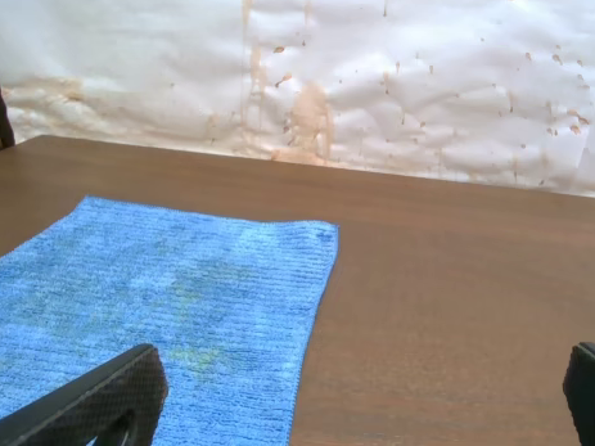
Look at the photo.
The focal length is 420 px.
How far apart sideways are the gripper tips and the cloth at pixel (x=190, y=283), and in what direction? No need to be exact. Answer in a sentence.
The side offset from the fingertips to the cloth works out to 16 cm to the left.
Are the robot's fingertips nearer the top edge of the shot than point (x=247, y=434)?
Yes.
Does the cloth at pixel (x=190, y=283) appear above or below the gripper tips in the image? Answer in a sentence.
In the image, the cloth at pixel (x=190, y=283) is above the gripper tips.
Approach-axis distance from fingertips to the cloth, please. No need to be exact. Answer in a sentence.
Moving straight along its axis, the tool tip reaches the level of the cloth after 22 cm.
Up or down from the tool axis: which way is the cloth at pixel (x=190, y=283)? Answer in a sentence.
To aim directly at the cloth at pixel (x=190, y=283), the end effector must shift, in its own frame, down.
